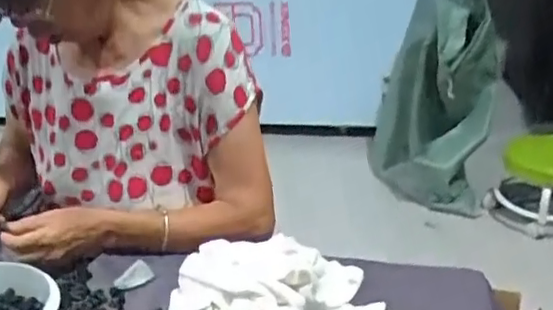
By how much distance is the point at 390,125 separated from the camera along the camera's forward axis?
2.348 m

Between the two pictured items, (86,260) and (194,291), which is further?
(86,260)

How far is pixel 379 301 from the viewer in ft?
2.162

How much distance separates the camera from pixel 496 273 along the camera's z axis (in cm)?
170.9

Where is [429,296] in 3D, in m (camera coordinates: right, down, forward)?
(0.161, 0.150, 0.672)

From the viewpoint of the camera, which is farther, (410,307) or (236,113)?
(236,113)

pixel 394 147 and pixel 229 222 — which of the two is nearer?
pixel 229 222

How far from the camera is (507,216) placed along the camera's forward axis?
5.951ft

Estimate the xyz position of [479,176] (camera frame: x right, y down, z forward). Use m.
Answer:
(0.608, 0.068, 1.961)

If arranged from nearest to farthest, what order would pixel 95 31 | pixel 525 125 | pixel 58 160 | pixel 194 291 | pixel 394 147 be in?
pixel 194 291 → pixel 95 31 → pixel 58 160 → pixel 525 125 → pixel 394 147

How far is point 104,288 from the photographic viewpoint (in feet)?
2.308

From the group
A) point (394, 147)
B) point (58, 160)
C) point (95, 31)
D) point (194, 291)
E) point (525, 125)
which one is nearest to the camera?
point (194, 291)

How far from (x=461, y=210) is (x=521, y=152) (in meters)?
0.257

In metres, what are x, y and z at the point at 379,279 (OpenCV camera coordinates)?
(0.111, 0.136, 0.689)

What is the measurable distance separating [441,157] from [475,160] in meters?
0.113

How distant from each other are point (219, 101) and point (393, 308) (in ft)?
1.011

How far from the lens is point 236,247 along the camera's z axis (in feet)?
2.231

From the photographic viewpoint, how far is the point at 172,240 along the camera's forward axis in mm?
769

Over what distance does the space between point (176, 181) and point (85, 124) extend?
13.9 cm

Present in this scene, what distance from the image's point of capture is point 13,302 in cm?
60.4

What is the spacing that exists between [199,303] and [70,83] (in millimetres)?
334

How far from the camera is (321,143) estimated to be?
2.443m

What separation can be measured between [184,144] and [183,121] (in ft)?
0.105
